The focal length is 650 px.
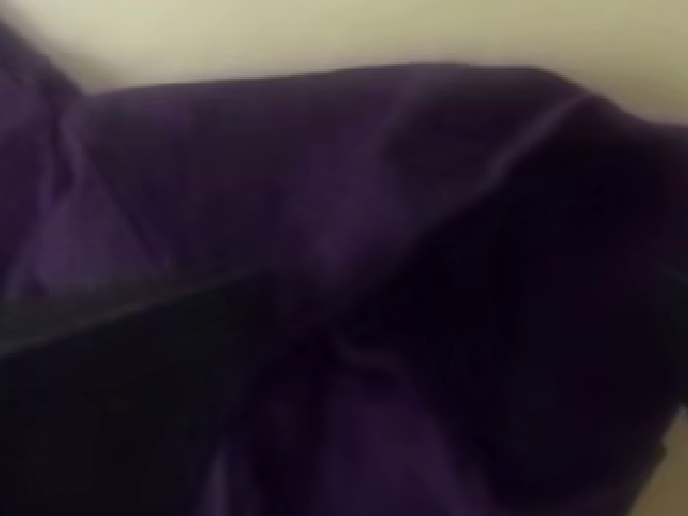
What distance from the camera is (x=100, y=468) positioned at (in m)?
0.071

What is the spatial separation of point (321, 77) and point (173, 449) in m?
0.092

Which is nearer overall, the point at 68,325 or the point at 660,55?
the point at 68,325

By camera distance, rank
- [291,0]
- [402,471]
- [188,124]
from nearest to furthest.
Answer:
1. [402,471]
2. [188,124]
3. [291,0]

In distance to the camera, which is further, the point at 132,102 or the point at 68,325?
the point at 132,102

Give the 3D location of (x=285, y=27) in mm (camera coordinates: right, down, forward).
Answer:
(-19, -67, 181)

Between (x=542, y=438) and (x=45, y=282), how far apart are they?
0.132 meters

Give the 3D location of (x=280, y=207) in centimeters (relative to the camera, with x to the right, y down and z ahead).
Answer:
(-1.4, -1.1, 13.8)

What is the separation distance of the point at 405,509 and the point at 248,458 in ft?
0.119

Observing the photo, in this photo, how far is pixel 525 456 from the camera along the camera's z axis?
4.79 inches

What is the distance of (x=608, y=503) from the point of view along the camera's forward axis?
12.5cm

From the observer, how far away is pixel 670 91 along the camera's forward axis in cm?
15.7

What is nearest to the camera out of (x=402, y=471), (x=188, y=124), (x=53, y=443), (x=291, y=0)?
(x=53, y=443)

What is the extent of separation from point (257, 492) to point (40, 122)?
0.425 ft

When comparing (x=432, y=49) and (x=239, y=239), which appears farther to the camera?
(x=432, y=49)

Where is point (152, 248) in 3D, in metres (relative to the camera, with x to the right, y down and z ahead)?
(-0.045, -0.001, 0.147)

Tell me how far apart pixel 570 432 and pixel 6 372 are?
104 mm

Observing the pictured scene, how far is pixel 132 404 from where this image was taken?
0.076m

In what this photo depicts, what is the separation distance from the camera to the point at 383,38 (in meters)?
0.175

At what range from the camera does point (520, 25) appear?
167mm

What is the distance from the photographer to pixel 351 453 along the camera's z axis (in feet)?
0.447

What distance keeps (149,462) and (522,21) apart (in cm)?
14.9

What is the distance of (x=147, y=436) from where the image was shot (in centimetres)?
8.0
